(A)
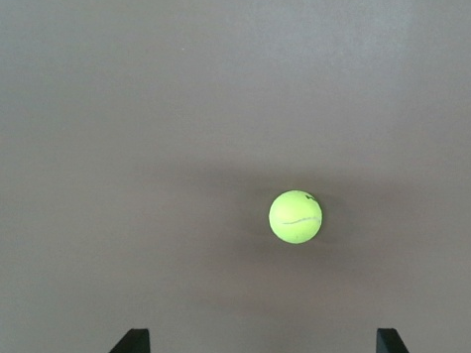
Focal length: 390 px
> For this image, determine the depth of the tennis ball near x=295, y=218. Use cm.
46.5
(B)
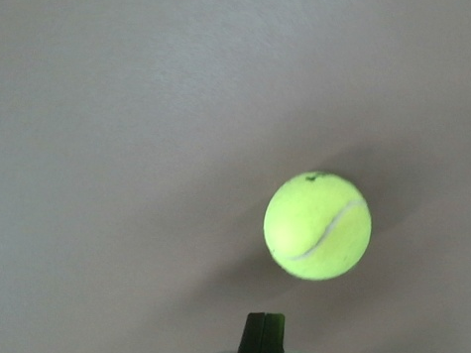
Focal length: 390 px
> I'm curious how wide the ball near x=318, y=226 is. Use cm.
6.5
